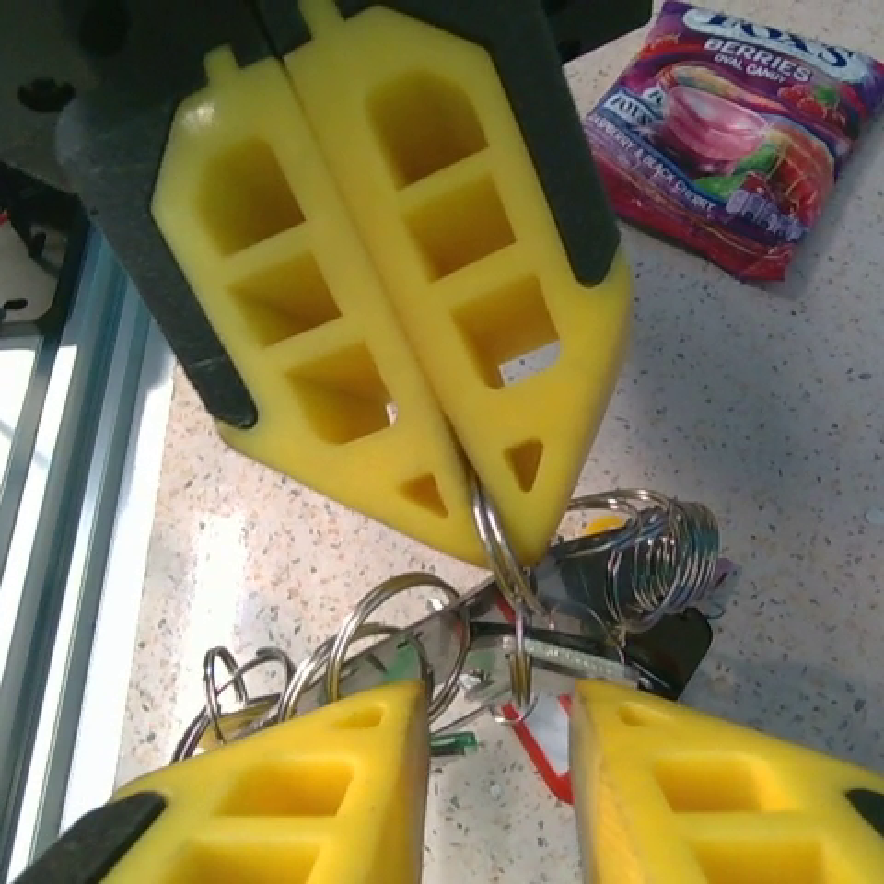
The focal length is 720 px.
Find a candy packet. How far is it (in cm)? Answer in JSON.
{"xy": [721, 139], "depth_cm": 33.3}
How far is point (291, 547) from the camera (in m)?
0.27
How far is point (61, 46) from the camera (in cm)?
8.0
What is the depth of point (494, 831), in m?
0.23
